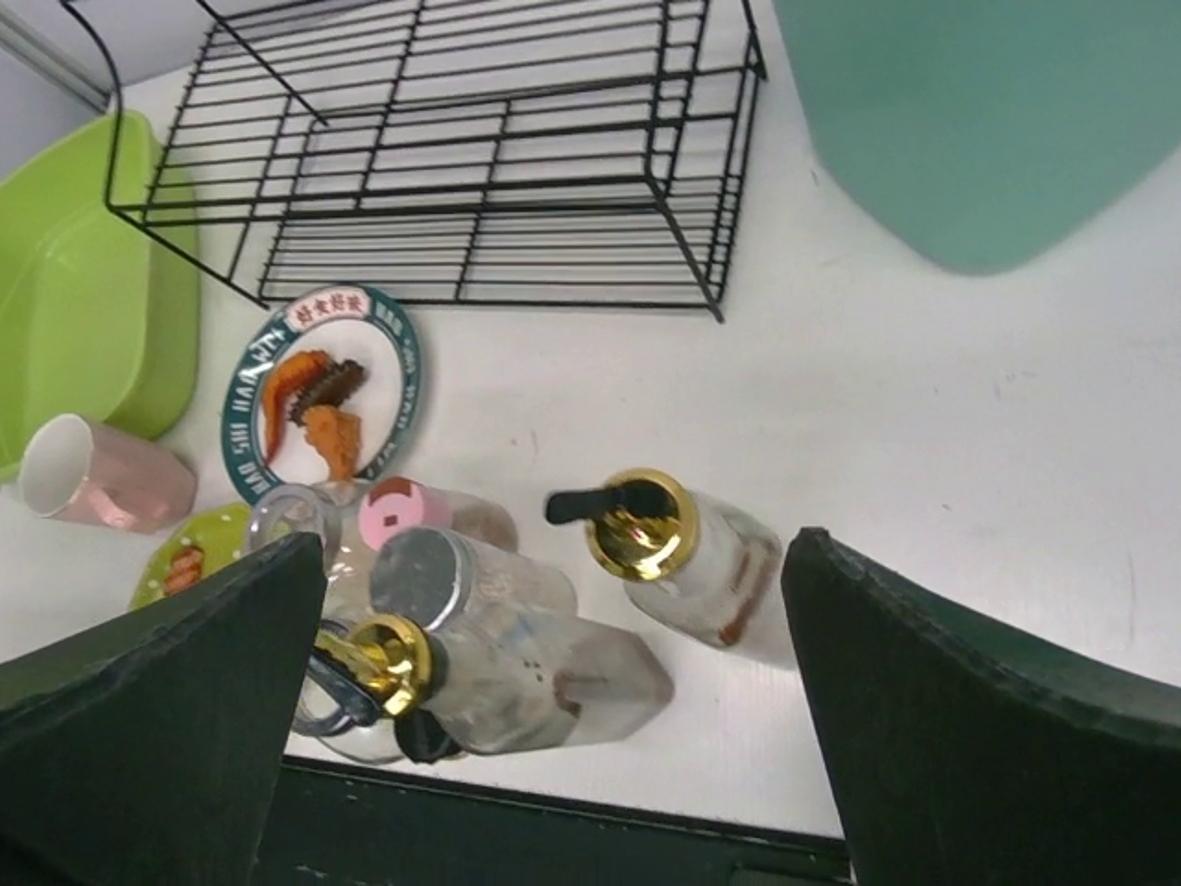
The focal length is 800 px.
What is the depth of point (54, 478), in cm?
64.0
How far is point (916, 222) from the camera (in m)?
0.47
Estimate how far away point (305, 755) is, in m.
0.58
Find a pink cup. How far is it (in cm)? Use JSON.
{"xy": [104, 478], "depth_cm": 60.1}
